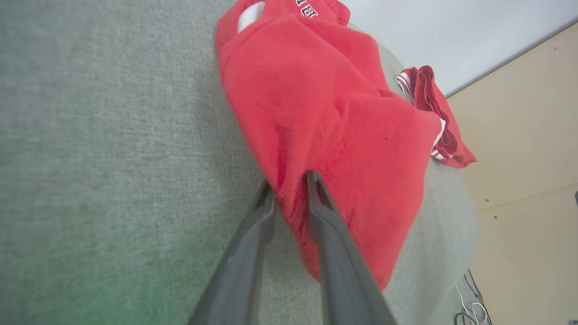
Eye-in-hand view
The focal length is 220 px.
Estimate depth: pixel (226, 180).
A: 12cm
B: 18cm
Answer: A
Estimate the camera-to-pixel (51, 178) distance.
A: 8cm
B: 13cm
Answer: A
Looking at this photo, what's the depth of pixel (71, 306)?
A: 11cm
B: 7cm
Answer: B
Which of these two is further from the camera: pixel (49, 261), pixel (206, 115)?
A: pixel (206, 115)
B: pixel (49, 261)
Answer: A
